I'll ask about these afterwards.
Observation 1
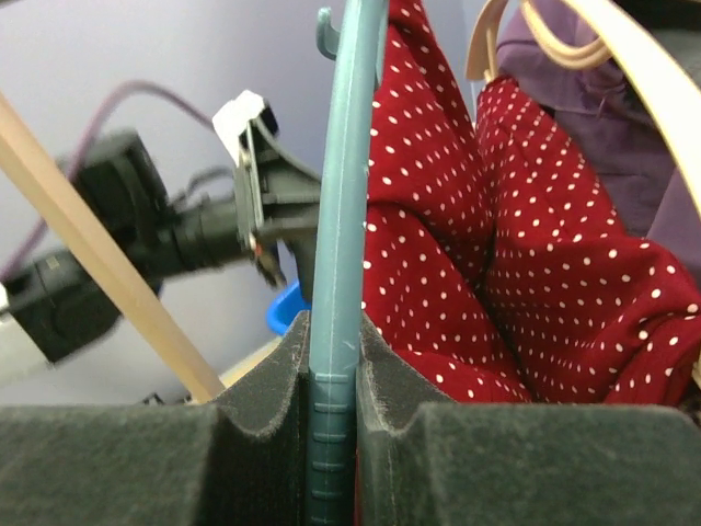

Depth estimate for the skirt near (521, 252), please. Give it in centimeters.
24.7
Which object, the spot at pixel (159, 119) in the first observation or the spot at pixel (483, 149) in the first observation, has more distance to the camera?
spot at pixel (159, 119) in the first observation
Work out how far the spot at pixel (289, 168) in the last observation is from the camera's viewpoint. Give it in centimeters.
34.0
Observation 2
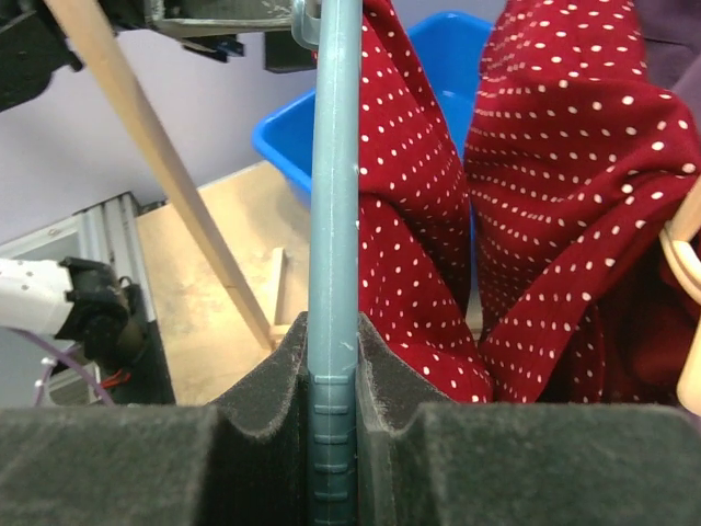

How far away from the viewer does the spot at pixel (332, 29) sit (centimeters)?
11.8
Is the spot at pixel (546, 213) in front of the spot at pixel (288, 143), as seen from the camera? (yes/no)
Yes.
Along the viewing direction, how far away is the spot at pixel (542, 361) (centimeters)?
20.4
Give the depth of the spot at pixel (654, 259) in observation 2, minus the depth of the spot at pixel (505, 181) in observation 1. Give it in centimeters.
-11.0
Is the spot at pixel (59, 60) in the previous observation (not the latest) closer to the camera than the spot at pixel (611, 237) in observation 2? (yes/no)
No.
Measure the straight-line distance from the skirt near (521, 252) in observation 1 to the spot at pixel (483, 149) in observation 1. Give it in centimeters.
12.5
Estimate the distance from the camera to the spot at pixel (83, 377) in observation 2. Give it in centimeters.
54.5
